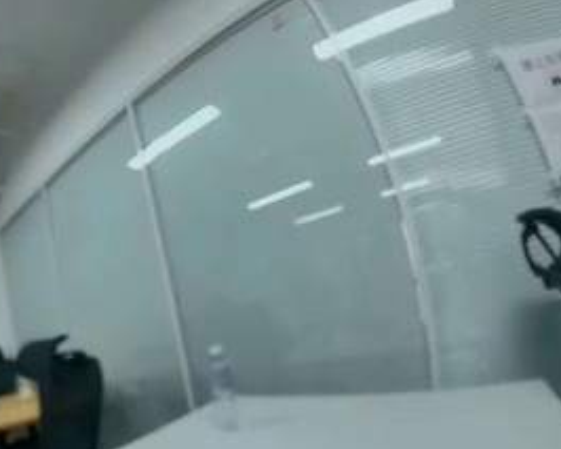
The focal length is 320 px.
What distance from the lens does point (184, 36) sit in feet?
5.54

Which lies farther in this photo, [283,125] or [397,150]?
[283,125]

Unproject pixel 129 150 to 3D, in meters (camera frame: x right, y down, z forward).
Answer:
(-0.834, -0.471, 1.743)

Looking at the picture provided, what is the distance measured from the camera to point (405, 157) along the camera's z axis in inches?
47.78

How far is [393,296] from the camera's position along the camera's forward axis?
116.0cm

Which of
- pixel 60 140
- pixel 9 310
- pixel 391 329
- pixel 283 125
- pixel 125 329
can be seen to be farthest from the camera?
pixel 9 310

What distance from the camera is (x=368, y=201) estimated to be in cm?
124.2

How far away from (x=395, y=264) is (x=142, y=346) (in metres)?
1.32

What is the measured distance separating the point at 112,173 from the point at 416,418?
6.204ft

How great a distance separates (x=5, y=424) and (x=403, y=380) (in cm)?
171.1

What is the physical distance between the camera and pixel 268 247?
135.7 centimetres

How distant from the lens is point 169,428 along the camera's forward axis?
74.7 centimetres

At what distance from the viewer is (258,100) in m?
1.46

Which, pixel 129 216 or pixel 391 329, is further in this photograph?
pixel 129 216

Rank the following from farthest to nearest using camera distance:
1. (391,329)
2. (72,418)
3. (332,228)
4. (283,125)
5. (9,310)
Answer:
(9,310)
(283,125)
(332,228)
(391,329)
(72,418)

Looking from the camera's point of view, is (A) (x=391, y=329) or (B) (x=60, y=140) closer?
(A) (x=391, y=329)

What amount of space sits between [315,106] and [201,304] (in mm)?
987

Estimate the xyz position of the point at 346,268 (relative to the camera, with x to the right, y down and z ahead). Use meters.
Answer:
(0.247, 0.156, 1.235)

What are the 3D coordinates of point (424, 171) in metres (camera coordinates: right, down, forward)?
(0.502, -0.192, 1.184)

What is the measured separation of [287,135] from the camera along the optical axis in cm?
138.7

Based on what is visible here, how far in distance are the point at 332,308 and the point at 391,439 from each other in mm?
658

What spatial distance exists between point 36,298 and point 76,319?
2.185 ft

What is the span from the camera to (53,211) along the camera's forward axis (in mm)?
2023
